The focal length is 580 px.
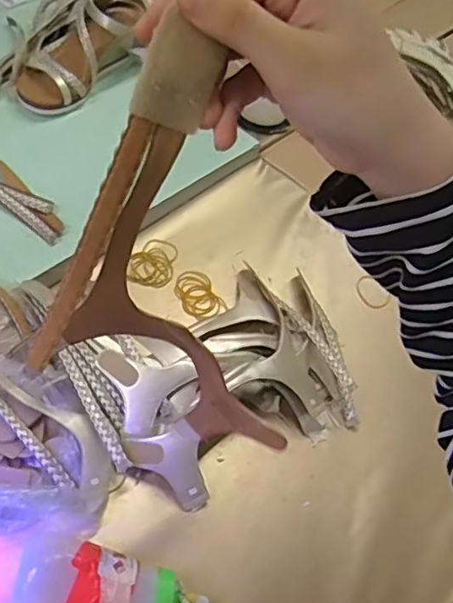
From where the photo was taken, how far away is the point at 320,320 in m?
0.671

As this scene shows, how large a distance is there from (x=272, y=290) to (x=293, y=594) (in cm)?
33.5

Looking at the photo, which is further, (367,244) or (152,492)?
(152,492)

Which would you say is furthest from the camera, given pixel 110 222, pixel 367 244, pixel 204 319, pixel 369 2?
pixel 369 2

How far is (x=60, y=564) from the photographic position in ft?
1.464

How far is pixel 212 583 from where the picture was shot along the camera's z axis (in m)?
0.494

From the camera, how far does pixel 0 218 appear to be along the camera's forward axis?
660mm

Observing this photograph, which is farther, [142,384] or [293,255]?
[293,255]

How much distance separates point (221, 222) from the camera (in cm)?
74.5

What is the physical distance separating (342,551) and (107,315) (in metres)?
0.333

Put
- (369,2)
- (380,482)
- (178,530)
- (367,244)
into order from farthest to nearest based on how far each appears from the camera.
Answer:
(369,2) > (380,482) > (178,530) > (367,244)

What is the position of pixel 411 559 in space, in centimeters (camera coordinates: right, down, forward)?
(17.1, 24.0, 53.7)

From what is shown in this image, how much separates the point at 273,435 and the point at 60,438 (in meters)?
0.204

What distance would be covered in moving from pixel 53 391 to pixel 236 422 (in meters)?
0.181

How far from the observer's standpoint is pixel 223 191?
0.755 meters

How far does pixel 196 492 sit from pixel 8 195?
41.1 centimetres

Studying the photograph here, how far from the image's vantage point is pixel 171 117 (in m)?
0.260

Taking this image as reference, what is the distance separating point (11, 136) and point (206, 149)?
25.8 centimetres

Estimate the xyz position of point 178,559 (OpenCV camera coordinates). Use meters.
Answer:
(-0.043, 0.231, 0.501)

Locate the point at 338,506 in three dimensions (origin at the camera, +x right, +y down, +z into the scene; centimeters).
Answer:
(10.8, 19.7, 55.4)

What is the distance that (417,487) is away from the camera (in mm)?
590

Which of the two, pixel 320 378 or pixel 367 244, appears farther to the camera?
pixel 320 378

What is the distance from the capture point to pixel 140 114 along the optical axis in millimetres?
257
